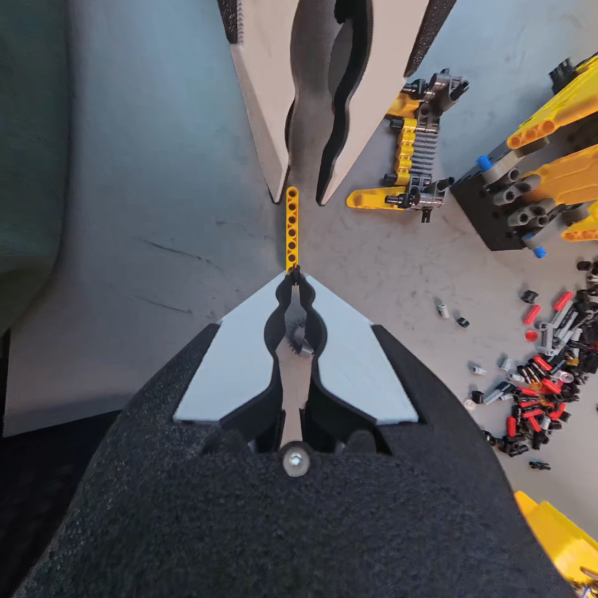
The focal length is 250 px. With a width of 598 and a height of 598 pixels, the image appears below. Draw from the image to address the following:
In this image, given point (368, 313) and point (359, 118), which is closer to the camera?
point (359, 118)

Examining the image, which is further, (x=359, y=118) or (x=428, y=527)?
(x=359, y=118)

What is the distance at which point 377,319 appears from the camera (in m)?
0.184

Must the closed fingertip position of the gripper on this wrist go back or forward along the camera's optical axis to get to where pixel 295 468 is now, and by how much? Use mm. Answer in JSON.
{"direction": "back", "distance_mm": 100}

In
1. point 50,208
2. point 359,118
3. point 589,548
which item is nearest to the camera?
point 359,118

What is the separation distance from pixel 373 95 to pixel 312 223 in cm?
7.5

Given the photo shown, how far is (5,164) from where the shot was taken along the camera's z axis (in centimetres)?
11.9

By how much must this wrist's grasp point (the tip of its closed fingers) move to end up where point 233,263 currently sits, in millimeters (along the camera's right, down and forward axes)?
(-44, -9, 15)

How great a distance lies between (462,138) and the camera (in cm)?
16.9

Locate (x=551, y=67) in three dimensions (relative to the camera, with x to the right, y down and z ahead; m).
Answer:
(0.168, -0.154, 0.167)

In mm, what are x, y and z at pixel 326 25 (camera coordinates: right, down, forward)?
(17, -165, 151)

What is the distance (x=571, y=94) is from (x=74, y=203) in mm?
271

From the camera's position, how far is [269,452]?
18.7 cm

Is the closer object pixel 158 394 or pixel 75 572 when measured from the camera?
pixel 75 572

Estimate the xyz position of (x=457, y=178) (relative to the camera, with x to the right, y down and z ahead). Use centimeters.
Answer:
(10.9, -8.3, 17.3)

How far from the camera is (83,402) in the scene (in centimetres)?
17.2

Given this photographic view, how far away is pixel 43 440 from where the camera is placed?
0.162 metres

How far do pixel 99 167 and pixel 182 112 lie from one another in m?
0.060

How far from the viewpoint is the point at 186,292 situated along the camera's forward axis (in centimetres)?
16.8

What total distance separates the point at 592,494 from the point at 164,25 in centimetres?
48.6

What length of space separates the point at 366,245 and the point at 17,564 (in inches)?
12.27

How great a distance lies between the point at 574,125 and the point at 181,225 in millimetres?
250

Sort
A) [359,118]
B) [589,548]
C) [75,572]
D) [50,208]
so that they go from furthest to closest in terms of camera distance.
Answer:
1. [589,548]
2. [50,208]
3. [359,118]
4. [75,572]

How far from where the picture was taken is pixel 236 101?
0.501 feet

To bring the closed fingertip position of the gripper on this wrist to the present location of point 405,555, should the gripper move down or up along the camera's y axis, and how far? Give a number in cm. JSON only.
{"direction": "down", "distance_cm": 5.5}

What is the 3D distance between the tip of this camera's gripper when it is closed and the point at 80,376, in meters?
0.163

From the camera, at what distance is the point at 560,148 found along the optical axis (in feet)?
0.522
